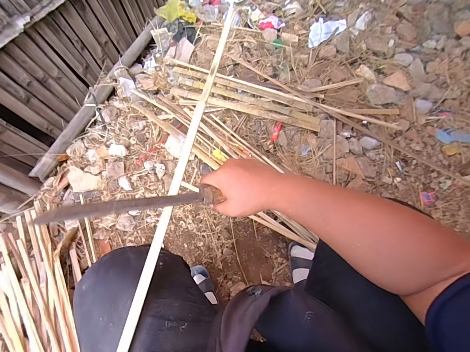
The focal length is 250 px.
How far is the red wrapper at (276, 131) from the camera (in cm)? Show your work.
Edge pixels: (280, 122), (272, 141)
Real span ~ 7.5 cm
Apparent span = sqrt((280 - 272)**2 + (141 - 122)**2) = 21 px
Distance from the camera = focal length * real span / apparent span = 250 * 7.5 / 21 = 89.3 cm
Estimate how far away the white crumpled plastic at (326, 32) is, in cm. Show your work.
Edge pixels: (308, 41), (346, 19)
Real span ~ 18.1 cm
Apparent span = sqrt((346 - 308)**2 + (41 - 19)**2) = 44 px
Distance from the camera = focal length * real span / apparent span = 250 * 18.1 / 44 = 102.8 cm
